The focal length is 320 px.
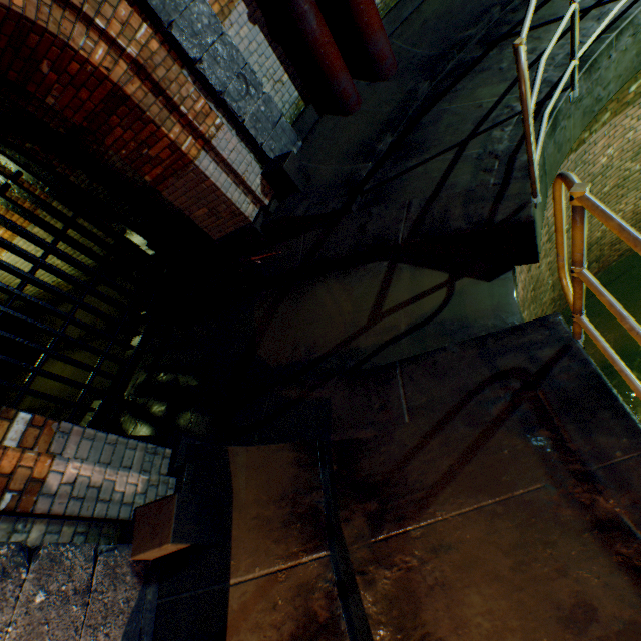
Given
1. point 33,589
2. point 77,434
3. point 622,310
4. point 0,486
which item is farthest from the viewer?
point 77,434

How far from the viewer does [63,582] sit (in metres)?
1.94

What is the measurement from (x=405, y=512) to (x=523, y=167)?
10.4 feet

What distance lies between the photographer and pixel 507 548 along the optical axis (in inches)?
69.9

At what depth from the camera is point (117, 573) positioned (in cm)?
219

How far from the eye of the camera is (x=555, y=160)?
3.50 meters

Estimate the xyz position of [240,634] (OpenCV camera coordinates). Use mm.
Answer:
(-528, 2082, 2125)

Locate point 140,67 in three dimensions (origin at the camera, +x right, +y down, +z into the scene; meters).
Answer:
(-1.95, -2.74, 3.48)

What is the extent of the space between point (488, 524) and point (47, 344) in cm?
1184

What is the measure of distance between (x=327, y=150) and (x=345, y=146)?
0.28 m

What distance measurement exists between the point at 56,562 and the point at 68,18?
4536 millimetres

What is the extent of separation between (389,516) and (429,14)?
7.14 m

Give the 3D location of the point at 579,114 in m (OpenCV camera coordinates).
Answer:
(2.84, -2.26, 3.52)

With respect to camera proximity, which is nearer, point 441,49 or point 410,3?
point 441,49

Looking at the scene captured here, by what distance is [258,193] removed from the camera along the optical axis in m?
4.70

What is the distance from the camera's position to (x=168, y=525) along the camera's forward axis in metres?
2.25

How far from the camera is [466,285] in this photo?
319 cm

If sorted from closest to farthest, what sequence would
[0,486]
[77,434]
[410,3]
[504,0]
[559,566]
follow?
[559,566], [0,486], [77,434], [504,0], [410,3]

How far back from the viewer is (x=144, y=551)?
2254mm

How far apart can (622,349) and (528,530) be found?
1176 cm

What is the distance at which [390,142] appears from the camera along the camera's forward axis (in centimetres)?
456

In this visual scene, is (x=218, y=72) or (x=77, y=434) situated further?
(x=218, y=72)

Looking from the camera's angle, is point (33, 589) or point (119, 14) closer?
point (33, 589)
